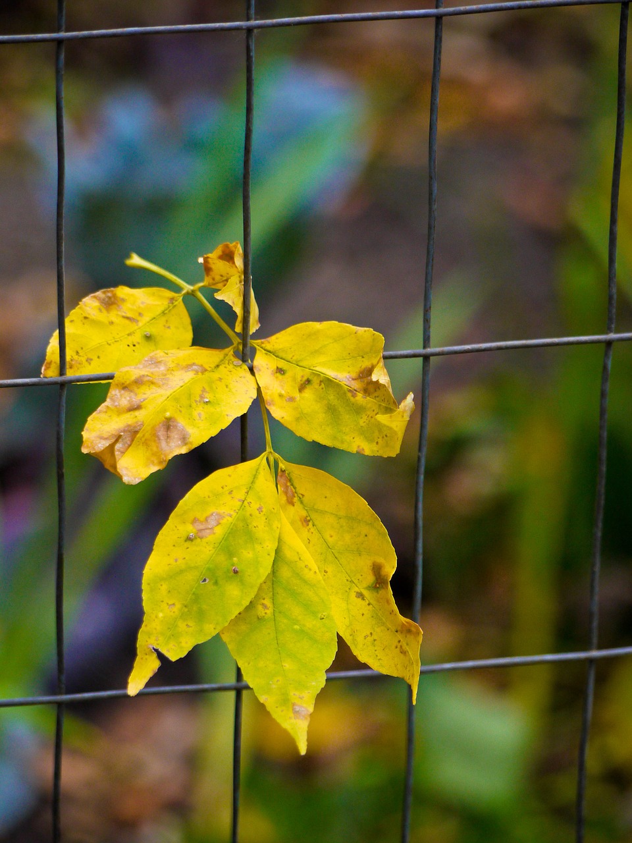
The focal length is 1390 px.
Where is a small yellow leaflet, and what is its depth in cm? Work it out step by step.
Pixel: (352, 568)
Opposite edges: (301, 465), (415, 696)
Size in the image = sqrt((415 - 301)^2 + (696 - 465)^2) = 258 px
Physical size: about 7.8 cm
Distance from the camera = focal length * physical size / size in the image = 1390 * 7.8 / 258 = 42.0 cm
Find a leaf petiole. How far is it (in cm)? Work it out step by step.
Pixel: (186, 288)
Opposite edges: (131, 252), (240, 340)
Size in the image = sqrt((240 - 131)^2 + (340 - 252)^2) = 140 px
Physical size: about 4.2 cm
Distance from the camera = focal length * physical size / size in the image = 1390 * 4.2 / 140 = 41.7 cm
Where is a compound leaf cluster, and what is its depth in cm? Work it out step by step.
Pixel: (257, 508)
Opposite edges: (135, 255), (303, 749)
Size in the image = sqrt((303 - 135)^2 + (749 - 255)^2) = 522 px
Physical size: about 15.6 cm
Distance from the camera = focal length * physical size / size in the image = 1390 * 15.6 / 522 = 41.5 cm
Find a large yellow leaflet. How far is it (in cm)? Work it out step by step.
Pixel: (286, 637)
Opposite edges: (286, 518), (301, 753)
Size in the image = sqrt((301 - 286)^2 + (753 - 518)^2) = 235 px
Physical size: about 7.0 cm
Distance from the camera = focal length * physical size / size in the image = 1390 * 7.0 / 235 = 41.4 cm
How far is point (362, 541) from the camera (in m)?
0.419
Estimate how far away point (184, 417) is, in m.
0.400
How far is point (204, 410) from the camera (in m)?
0.402
